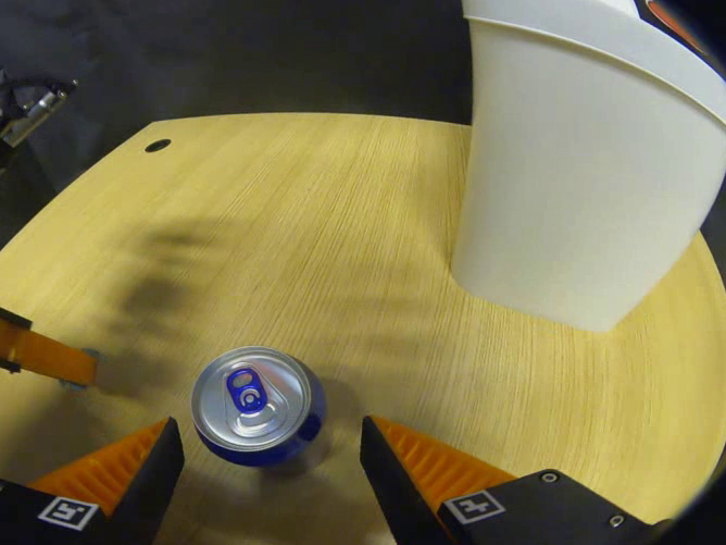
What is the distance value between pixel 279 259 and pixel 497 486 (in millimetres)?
338

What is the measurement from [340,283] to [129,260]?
278 mm

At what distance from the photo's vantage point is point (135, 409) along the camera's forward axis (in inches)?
9.64

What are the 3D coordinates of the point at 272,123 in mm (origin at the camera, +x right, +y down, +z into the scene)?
(-156, -326, 596)

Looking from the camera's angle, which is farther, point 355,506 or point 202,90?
point 202,90

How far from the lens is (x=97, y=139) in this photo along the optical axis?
0.672m

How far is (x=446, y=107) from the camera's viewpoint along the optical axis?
52.8 centimetres

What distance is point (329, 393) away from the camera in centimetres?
27.4

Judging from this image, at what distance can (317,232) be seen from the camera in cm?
40.8

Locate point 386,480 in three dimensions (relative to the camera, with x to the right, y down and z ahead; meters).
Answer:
(0.015, 0.088, 0.111)

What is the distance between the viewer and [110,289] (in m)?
0.343

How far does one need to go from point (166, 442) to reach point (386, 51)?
0.594 m

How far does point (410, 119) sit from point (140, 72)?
1.917 ft

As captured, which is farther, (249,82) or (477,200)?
(249,82)

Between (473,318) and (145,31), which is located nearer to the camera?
(473,318)

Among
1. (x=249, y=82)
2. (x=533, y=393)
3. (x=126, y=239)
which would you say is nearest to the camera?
(x=533, y=393)

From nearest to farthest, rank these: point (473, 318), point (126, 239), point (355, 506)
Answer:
point (355, 506) → point (473, 318) → point (126, 239)

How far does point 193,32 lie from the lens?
1.422ft

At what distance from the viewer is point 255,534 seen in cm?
18.4

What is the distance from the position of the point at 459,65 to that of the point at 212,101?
502 mm

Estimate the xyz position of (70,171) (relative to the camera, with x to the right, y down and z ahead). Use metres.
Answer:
(-0.765, -0.331, 0.657)

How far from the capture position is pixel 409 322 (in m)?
0.327

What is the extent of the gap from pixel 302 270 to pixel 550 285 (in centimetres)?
25.1
